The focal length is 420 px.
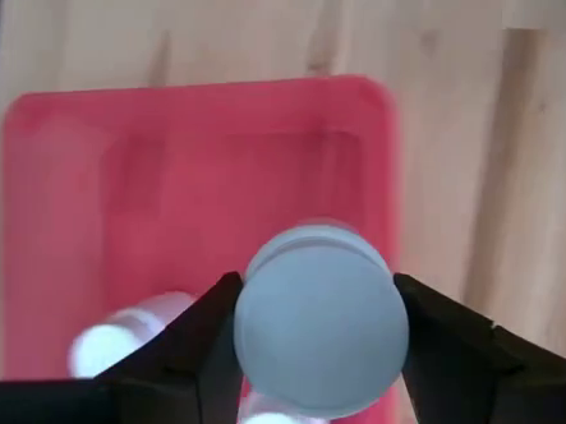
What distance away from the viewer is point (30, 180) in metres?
0.21

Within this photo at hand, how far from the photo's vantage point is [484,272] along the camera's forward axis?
0.723 ft

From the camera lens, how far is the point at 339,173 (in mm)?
234

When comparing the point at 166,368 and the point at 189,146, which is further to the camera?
the point at 189,146

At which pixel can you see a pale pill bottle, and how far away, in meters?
(316,326), 0.080 meters

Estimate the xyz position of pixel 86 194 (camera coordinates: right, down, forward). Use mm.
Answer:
(-122, -11, 256)

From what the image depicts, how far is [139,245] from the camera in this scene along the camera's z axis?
0.833 ft

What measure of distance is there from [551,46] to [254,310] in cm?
22.5

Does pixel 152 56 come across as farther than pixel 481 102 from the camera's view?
Yes

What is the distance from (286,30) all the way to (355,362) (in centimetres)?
21.0

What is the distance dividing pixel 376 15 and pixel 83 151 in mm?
189

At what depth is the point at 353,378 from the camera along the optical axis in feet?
0.26

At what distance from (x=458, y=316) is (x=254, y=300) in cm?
3.9

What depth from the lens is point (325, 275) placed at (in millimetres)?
80

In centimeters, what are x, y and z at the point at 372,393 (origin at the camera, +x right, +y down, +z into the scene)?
(1.7, 3.5, 7.9)

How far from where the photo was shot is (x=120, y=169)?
25.6cm

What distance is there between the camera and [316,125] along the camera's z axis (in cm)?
23.4

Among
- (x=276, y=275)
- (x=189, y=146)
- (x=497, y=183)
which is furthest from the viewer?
(x=189, y=146)

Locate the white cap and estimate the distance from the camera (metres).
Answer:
(251, 333), 0.082 metres
